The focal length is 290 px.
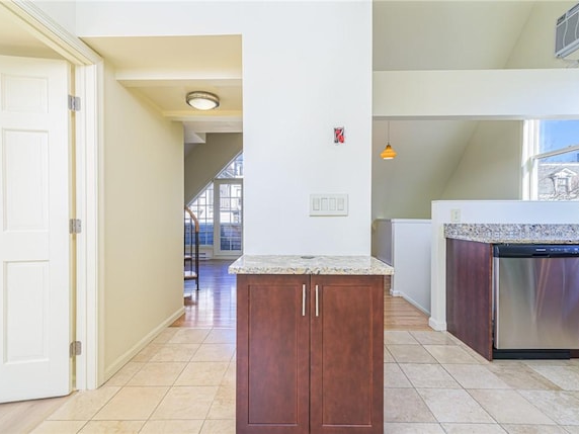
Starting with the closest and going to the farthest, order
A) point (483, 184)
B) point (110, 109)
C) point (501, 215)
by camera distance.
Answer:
1. point (110, 109)
2. point (501, 215)
3. point (483, 184)

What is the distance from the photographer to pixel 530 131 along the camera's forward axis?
4276 millimetres

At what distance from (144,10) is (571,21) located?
3773 millimetres

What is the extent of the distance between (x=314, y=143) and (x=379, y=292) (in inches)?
36.2

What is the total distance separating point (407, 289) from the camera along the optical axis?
4.15 meters

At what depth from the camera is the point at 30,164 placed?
1.79 metres

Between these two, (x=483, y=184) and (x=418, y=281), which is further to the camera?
(x=483, y=184)

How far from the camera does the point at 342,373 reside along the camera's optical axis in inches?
53.2

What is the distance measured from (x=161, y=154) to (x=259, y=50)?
1.61m

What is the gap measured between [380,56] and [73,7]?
3810 mm

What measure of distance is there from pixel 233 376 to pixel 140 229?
142cm

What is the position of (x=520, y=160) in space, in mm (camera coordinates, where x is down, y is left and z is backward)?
(-839, -3425, -4357)

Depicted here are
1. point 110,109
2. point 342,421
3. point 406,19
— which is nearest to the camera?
point 342,421

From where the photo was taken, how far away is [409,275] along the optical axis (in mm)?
4135

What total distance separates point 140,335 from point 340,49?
2656 mm

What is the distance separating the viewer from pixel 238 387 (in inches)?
53.6

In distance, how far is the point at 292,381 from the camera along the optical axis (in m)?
1.35

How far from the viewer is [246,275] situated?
1.36 meters

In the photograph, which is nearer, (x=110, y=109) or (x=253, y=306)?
(x=253, y=306)

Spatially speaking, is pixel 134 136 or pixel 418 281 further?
pixel 418 281

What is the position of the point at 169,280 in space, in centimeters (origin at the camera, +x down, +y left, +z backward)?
(68, 127, -307)

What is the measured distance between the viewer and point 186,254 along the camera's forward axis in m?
7.01

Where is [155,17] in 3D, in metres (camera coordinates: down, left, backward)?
(-1.19, 0.80, -1.73)
